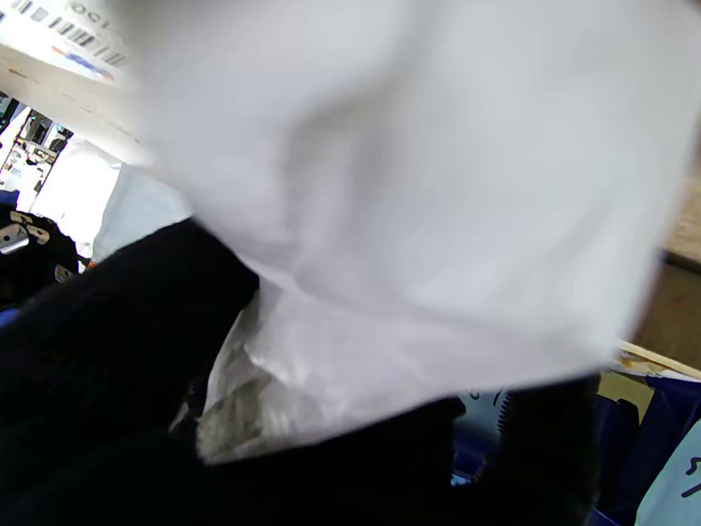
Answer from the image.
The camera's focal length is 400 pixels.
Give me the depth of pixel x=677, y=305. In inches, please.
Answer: Maybe 5.4 in.
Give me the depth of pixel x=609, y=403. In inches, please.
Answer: Maybe 11.7 in.
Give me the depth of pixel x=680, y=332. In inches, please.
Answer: Maybe 5.4 in.
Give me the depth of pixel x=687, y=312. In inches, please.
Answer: Maybe 5.4 in.
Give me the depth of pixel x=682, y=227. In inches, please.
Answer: Maybe 5.0 in.
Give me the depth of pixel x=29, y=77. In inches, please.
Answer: Maybe 15.1 in.
